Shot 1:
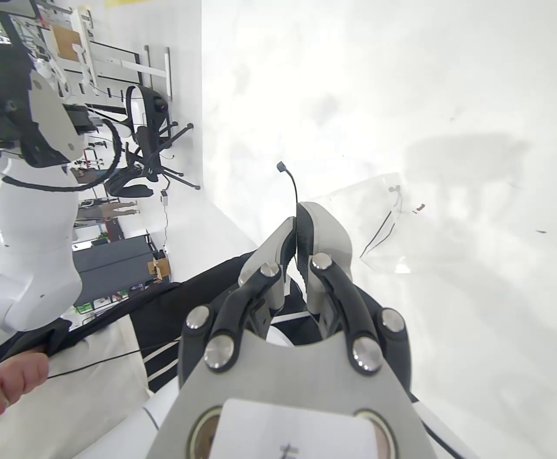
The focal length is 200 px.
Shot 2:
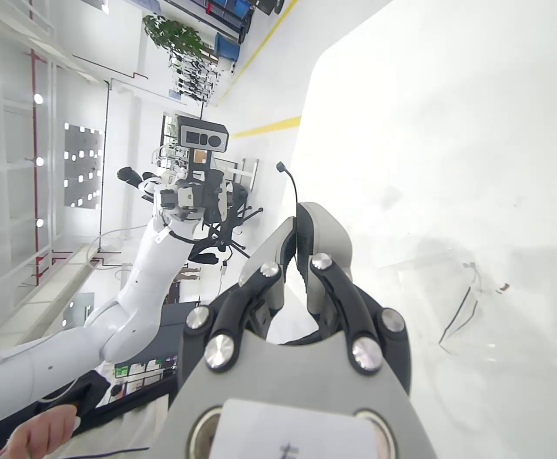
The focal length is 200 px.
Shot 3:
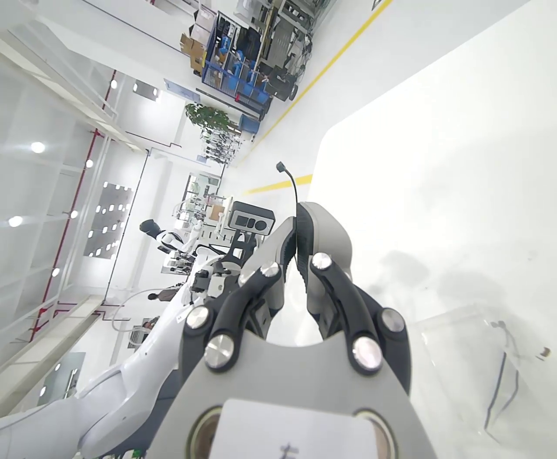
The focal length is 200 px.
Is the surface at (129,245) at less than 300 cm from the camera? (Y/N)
N
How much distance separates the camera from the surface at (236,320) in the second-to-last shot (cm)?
6.6 cm
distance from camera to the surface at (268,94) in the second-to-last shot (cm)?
271.8 cm
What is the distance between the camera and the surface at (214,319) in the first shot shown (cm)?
7.1 cm
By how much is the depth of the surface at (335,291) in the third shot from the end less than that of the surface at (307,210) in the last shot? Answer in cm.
3.7 cm
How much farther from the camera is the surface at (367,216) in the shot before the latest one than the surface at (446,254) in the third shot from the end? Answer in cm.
13.7 cm
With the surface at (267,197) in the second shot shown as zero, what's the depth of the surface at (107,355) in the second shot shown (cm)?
-196.6 cm
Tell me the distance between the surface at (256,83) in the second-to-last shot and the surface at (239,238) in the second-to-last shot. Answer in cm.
258.5 cm
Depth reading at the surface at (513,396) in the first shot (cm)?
16.1 cm
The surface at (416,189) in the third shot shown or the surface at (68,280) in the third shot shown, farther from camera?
The surface at (68,280) in the third shot shown
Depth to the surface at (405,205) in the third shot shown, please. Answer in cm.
30.3 cm
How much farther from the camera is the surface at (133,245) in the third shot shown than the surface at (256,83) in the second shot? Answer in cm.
254.4 cm
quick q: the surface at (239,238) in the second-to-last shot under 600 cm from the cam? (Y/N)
Y
